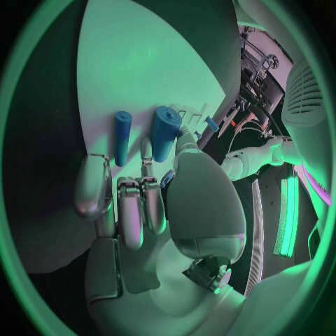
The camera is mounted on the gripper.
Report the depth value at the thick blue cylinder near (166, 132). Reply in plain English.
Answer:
About 11.2cm from the camera.
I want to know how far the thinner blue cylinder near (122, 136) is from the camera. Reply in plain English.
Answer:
Estimated at 7.7cm.
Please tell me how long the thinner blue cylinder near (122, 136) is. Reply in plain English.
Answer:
5.0cm or so.
